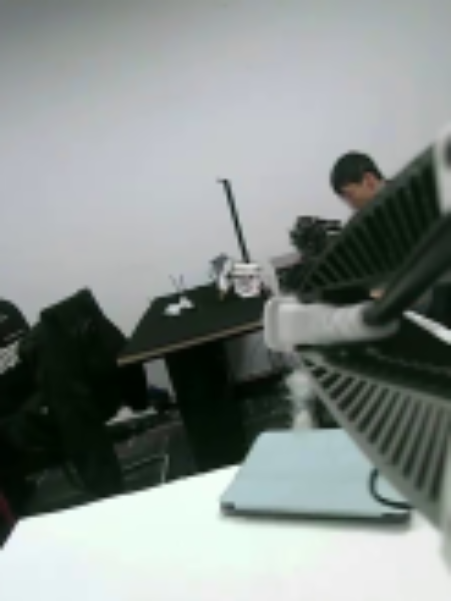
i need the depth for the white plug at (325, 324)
Approx. 0.11 metres
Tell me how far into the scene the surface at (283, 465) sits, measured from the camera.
Approx. 0.68 metres
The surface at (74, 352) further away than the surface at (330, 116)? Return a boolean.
False
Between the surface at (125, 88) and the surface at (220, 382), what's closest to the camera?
The surface at (220, 382)
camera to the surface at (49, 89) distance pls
Approx. 2.39 metres
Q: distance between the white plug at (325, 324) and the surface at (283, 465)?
Approx. 0.62 metres
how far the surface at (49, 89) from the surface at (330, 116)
Approx. 1.48 metres
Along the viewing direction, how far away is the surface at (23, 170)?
Approx. 2.46 metres
